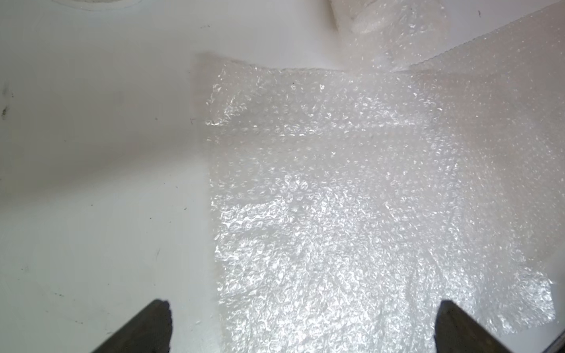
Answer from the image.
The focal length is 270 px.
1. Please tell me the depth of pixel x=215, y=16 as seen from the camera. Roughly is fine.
25 centimetres
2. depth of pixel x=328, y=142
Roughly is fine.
27 centimetres
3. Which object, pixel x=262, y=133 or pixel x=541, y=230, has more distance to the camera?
Pixel x=541, y=230
